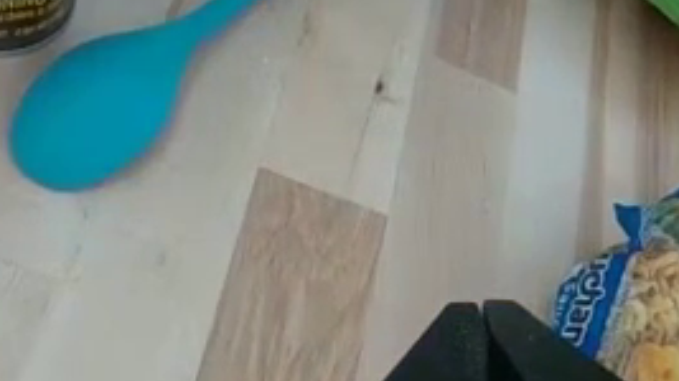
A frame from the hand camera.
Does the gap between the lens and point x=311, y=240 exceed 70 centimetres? No.
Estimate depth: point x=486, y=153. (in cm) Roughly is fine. 31 centimetres.
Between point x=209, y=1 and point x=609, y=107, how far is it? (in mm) 173 millimetres.
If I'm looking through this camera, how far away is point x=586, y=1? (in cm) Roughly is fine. 37 centimetres.
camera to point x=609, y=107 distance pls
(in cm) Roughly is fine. 34 centimetres.
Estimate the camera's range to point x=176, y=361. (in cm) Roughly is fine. 23 centimetres.
